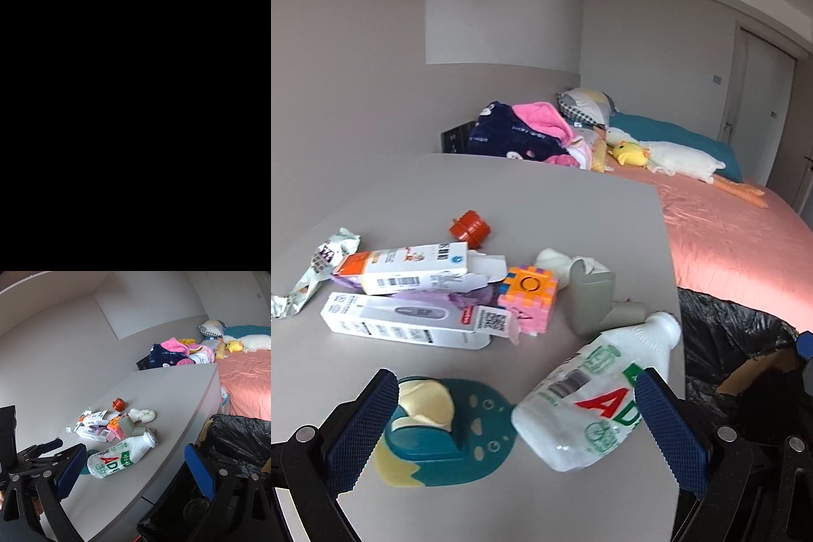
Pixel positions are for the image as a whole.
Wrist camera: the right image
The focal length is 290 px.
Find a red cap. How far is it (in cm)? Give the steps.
Pixel: (470, 228)
Opposite edges: (456, 219), (485, 239)
Span in pixels = sqrt((485 - 456)^2 + (239 - 219)^2) = 35 px
Physical span: about 3.8 cm
Distance = focal length * physical span / span in pixels = 290 * 3.8 / 35 = 31.5 cm
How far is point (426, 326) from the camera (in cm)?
20.6
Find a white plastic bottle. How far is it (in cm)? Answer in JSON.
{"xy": [592, 398], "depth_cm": 16.2}
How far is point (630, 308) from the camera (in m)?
0.212
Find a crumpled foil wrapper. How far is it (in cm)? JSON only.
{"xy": [315, 277], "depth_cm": 24.4}
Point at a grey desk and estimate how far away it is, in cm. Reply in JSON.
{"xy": [470, 515], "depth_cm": 13.5}
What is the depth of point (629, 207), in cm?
41.1
